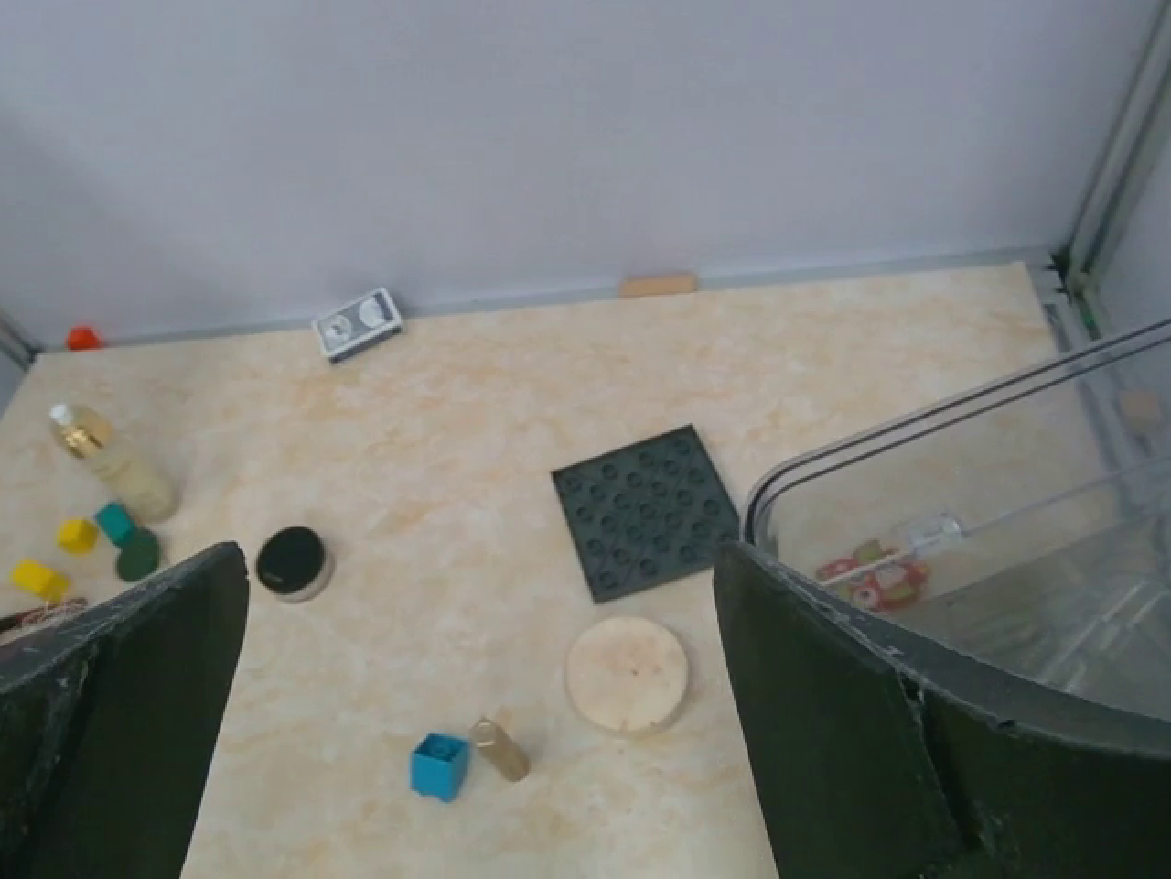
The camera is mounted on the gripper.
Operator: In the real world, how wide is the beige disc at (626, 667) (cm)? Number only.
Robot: 9
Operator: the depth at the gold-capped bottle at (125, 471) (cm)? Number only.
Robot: 72
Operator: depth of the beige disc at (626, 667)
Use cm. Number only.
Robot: 56
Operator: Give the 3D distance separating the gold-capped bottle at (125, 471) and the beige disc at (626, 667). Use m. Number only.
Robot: 0.48
